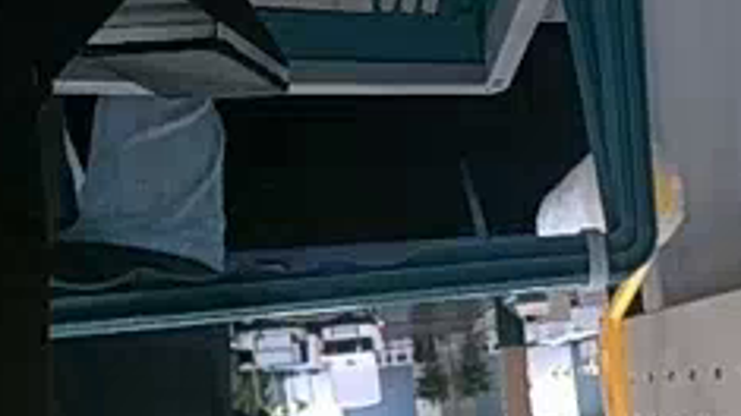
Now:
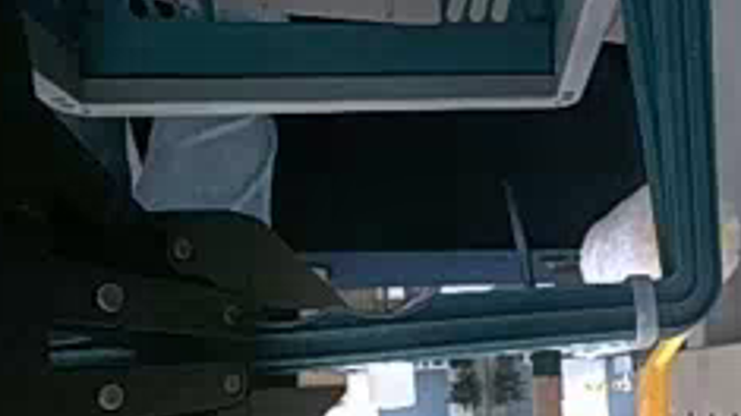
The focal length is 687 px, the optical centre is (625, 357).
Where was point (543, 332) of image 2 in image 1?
[501, 277]
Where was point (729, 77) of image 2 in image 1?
[670, 51]
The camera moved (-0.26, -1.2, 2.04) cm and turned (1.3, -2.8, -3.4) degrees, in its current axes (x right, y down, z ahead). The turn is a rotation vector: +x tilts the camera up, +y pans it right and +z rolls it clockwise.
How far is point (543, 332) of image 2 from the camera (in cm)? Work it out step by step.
In image 1: (501, 277)
Lens distortion: small
Without the rotation = (501, 277) rotated by (-1.3, 2.8, 3.4) degrees = (540, 287)
Parallax in y = 287 − 332 = -45 px
Pixels from centre = 287 − 357 = -70 px
Depth = (focal length × move down − pixels from centre × move ahead) ÷ parallax = (687 × (-1.2) − (-70) × 2.04) ÷ (-45) = (-824.4 − (-142.8)) ÷ (-45) = -681.6 ÷ (-45) = 15.1 cm
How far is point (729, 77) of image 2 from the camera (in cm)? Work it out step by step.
In image 1: (670, 51)
Lens distortion: small
Without the rotation = (670, 51) rotated by (-1.3, 2.8, 3.4) degrees = (721, 72)
Parallax in x = 721 − 729 = -8 px, too small to triangulate
Estimated depth ≈ 42.8 cm
